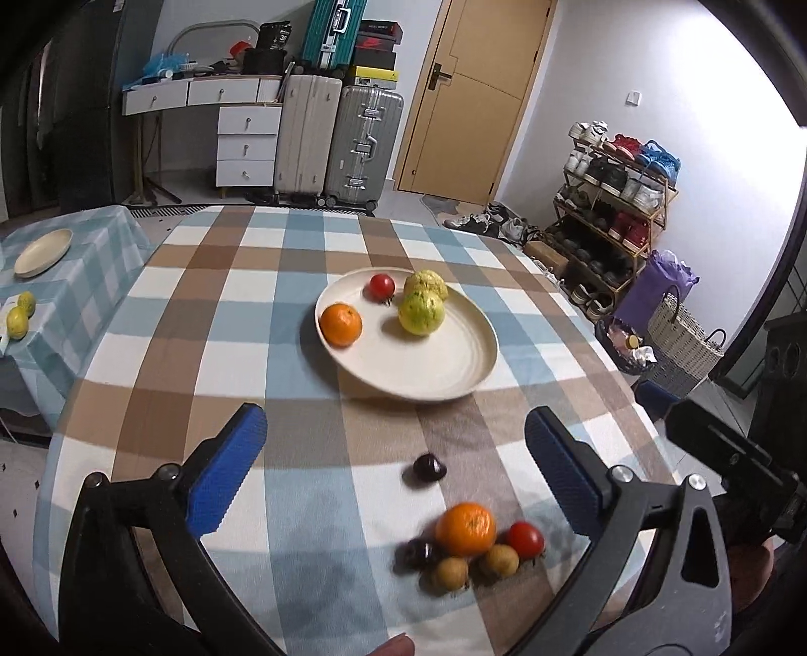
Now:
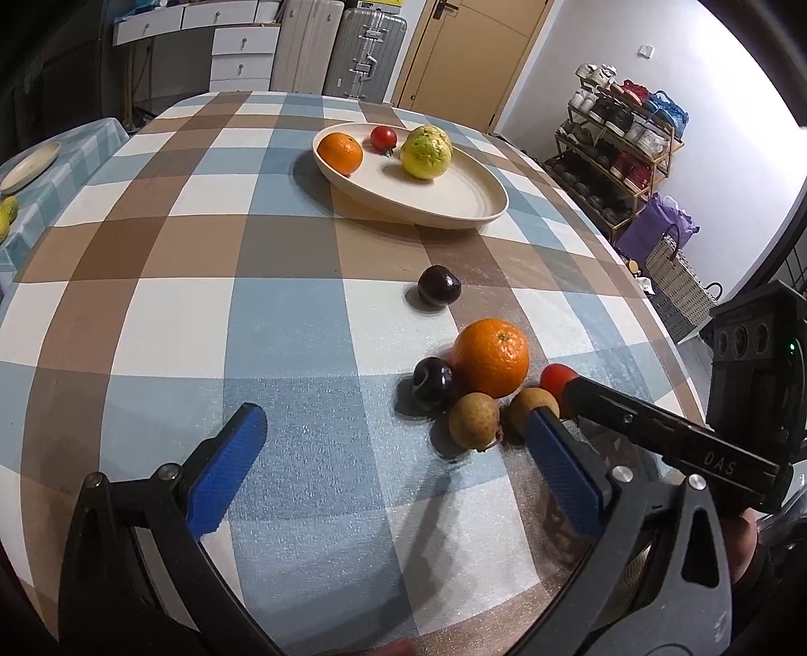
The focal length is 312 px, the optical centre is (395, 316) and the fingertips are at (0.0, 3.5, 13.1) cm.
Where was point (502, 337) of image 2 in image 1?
[471, 523]
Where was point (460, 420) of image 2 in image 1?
[438, 578]
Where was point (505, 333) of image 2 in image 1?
[475, 519]
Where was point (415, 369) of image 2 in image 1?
[407, 543]
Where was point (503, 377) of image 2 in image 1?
[472, 547]
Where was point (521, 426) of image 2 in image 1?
[487, 573]
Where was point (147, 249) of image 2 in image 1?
[182, 433]
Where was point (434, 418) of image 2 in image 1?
[421, 573]
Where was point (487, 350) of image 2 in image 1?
[459, 534]
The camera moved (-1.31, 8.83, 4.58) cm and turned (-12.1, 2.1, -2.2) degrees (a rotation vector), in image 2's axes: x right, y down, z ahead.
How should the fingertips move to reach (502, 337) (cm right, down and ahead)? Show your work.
In image 1: (471, 523)
Lens distortion: too large to triangulate
Estimated depth ≈ 14.6 cm
Right of the camera ≈ 5.2 cm
Down from the camera ≈ 1.0 cm
Offset = (right, down, depth) - fingertips = (5.2, 1.0, 14.6) - (0.0, 3.5, 13.1) = (5.2, -2.5, 1.5) cm
Between the fingers? no
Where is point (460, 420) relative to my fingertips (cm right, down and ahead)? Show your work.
In image 1: (438, 578)
Lens distortion: too large to triangulate
Estimated depth ≈ 13.1 cm
Right of the camera ≈ 2.9 cm
Down from the camera ≈ 4.7 cm
Offset = (right, down, depth) - fingertips = (2.9, 4.7, 13.1) - (0.0, 3.5, 13.1) = (2.9, 1.2, 0.0) cm
Between the fingers? maybe
